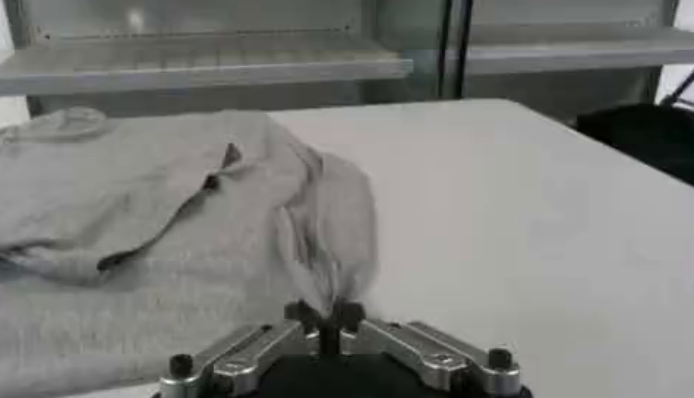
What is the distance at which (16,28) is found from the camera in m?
1.01

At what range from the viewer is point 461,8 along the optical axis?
0.97 meters

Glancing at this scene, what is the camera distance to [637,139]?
124.1 cm

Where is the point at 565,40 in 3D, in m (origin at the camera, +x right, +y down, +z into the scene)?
(0.522, -0.379, 1.204)

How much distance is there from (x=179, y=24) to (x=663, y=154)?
1231 mm

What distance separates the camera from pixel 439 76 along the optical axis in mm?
1023

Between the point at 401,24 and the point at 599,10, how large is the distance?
75.1 cm

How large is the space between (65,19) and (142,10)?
206 mm

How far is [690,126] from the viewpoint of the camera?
1.22 metres

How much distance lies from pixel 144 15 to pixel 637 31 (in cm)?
127.1

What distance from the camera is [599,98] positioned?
4.967 feet

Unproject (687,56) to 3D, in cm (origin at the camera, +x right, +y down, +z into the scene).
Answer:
(75.5, -31.6, 113.3)

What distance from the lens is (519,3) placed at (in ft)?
4.82

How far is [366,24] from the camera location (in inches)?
51.77

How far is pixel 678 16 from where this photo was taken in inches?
63.95

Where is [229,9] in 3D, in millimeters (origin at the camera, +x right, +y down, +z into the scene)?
(-308, -492, 1252)
